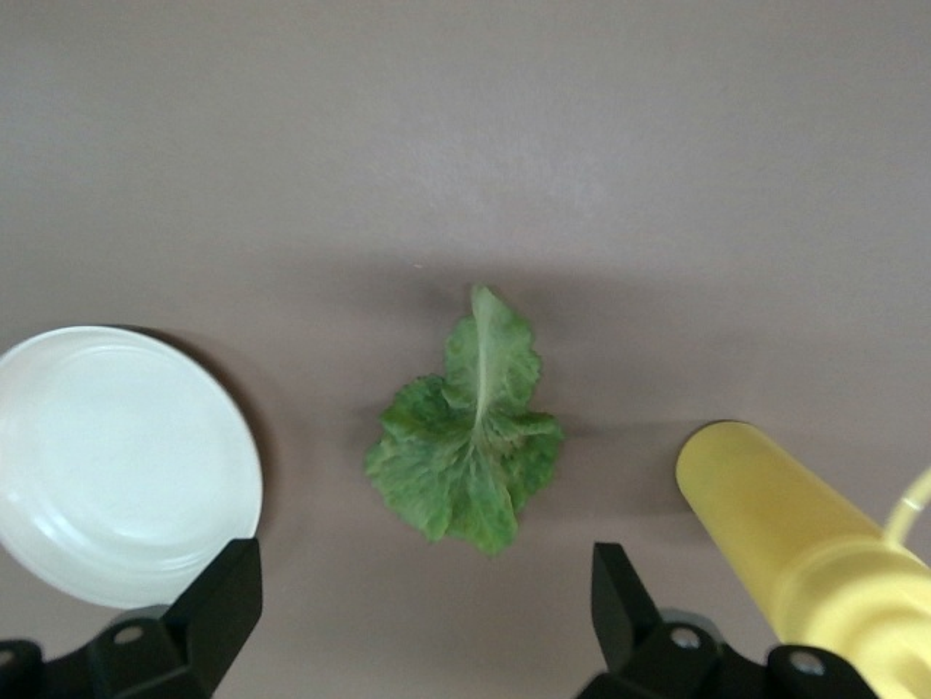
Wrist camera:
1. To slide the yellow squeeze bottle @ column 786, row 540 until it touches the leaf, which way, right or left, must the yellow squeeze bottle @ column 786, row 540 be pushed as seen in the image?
left
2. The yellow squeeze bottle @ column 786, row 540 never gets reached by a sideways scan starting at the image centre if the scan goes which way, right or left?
left
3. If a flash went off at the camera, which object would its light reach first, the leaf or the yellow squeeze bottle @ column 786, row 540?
the yellow squeeze bottle
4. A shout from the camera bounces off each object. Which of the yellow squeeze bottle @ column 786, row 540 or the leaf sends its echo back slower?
the leaf
